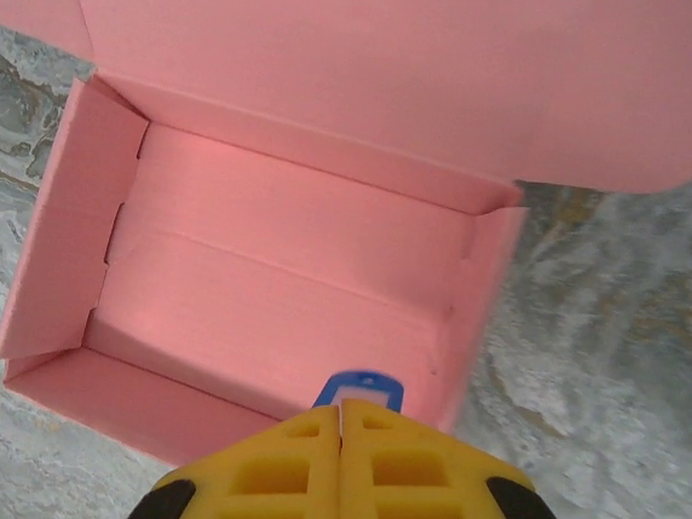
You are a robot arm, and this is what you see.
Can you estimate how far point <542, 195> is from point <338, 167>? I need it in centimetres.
7.7cm

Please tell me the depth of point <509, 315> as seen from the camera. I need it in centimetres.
17.9cm

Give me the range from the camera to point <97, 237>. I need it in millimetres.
184mm

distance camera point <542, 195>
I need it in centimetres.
17.8cm

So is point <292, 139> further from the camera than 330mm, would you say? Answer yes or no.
no

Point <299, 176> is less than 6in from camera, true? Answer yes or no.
no

